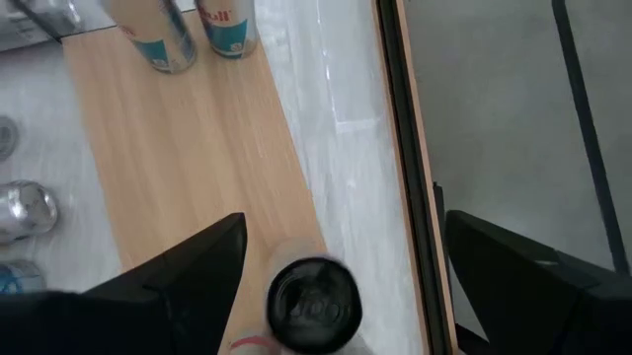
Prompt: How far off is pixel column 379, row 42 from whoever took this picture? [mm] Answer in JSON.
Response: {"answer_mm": 422}

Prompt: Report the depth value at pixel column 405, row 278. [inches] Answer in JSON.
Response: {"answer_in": 15.3}

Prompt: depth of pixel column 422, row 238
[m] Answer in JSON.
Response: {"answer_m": 0.382}

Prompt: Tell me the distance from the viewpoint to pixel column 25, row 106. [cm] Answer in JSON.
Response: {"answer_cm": 35.8}

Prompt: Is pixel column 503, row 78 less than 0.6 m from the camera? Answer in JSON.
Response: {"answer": false}

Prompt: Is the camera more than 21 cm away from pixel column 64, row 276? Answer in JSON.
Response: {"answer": true}

